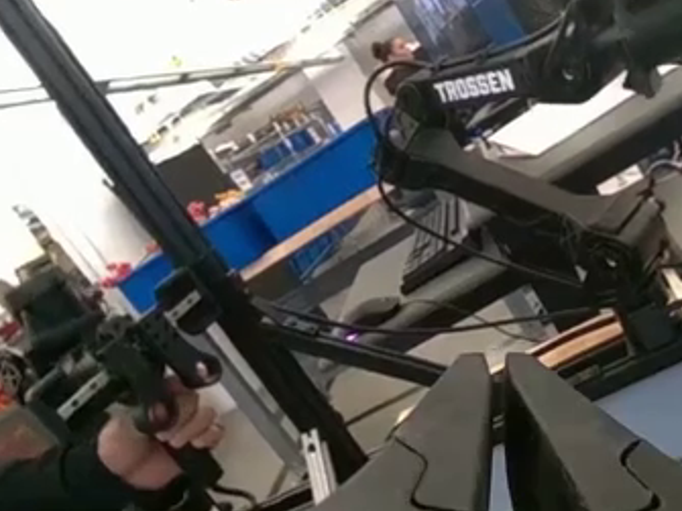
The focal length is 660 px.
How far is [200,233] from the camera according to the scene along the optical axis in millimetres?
700

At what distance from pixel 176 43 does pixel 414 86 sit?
13.814 ft

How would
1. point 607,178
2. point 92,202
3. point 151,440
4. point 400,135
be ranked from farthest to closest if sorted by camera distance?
point 92,202, point 607,178, point 400,135, point 151,440

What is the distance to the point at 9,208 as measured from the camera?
14.256 ft

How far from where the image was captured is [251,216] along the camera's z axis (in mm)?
2481

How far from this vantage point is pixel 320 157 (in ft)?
7.967

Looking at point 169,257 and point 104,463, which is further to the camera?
point 169,257

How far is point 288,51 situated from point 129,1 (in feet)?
3.363

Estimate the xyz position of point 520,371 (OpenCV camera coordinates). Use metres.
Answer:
(0.026, 0.017, 0.093)

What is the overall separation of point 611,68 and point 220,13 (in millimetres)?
4356

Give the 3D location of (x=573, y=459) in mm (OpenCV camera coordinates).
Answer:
(24, 21, 66)

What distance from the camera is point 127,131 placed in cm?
68.6

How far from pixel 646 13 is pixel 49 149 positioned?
4382 mm

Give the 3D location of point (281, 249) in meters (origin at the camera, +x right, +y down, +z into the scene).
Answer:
(-0.202, -0.020, 2.449)

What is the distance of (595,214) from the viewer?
59.9 cm

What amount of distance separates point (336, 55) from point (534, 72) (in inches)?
164.66

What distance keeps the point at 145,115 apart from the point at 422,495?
4.862 metres

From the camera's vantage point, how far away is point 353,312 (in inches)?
44.99

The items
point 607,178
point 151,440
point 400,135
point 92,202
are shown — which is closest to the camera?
point 151,440

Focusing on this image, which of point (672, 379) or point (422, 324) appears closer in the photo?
point (672, 379)

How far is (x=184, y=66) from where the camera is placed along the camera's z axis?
4560mm

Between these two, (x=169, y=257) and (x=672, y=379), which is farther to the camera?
(x=169, y=257)

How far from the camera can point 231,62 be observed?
456.6cm
